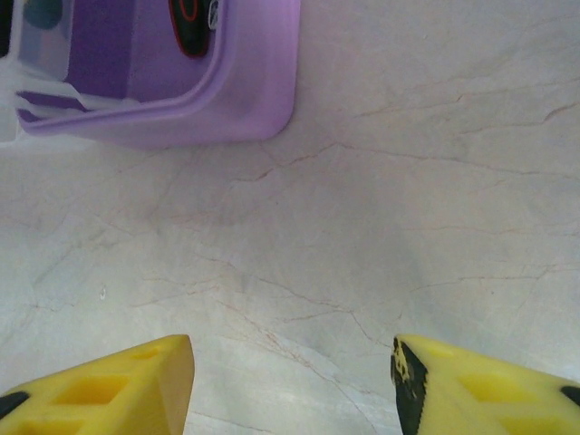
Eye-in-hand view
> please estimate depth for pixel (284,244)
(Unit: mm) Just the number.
196
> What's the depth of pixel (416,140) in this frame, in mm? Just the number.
167
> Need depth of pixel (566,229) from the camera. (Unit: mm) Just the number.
138
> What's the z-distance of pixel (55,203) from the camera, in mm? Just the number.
301
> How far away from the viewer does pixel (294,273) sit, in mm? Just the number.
192
